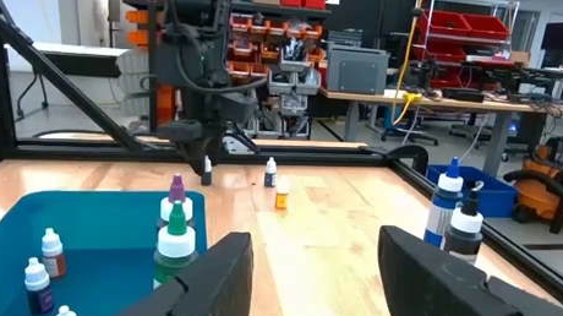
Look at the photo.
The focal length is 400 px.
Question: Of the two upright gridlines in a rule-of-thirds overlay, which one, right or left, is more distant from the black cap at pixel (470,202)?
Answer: left

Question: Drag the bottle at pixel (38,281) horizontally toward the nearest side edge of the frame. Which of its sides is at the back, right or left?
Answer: right

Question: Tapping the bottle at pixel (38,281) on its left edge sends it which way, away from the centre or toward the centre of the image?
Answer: toward the centre

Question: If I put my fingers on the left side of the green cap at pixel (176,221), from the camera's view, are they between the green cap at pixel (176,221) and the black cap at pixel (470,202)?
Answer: no

